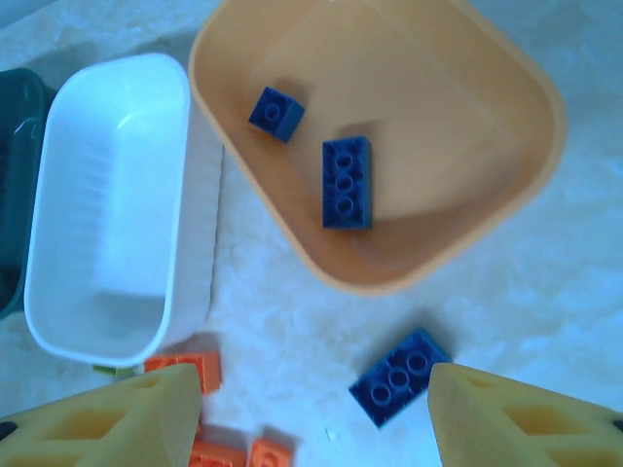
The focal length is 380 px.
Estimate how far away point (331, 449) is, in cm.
28.0
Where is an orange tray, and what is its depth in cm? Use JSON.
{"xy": [467, 88], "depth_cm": 26.4}
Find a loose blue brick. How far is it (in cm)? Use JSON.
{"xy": [399, 377], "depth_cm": 24.8}
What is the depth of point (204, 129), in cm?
30.0
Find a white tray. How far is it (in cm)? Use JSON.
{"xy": [117, 195], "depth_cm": 38.5}
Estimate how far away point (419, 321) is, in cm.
26.6
